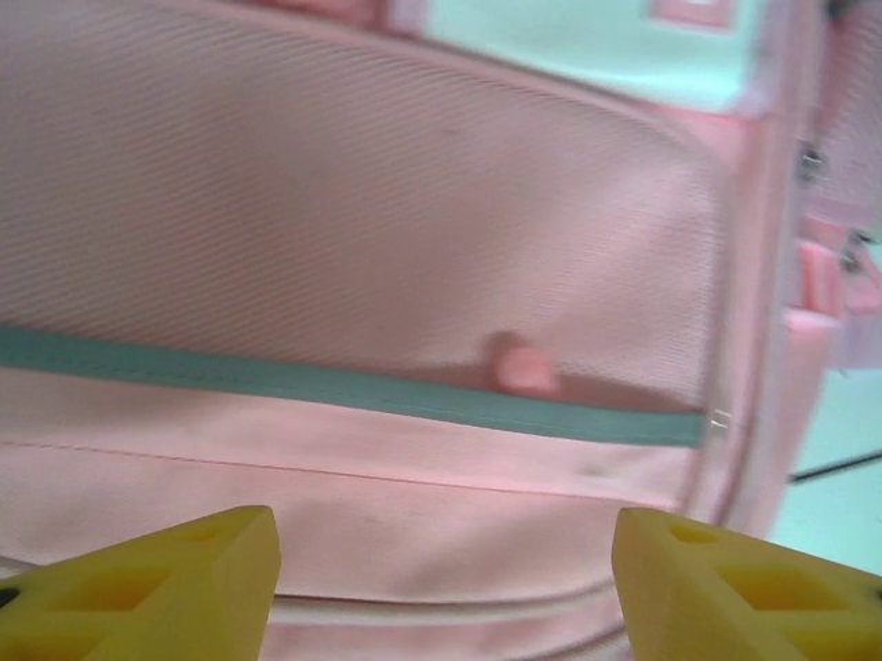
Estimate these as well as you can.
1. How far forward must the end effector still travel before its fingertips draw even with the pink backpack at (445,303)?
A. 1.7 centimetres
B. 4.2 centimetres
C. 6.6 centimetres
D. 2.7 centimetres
C.
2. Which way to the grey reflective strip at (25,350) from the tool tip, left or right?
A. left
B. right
A.
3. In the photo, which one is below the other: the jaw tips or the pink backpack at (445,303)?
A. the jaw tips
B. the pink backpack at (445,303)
A.
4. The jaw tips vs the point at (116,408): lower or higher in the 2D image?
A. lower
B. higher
A.
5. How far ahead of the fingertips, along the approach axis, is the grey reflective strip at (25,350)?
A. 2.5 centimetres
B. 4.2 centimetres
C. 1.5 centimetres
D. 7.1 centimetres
B.
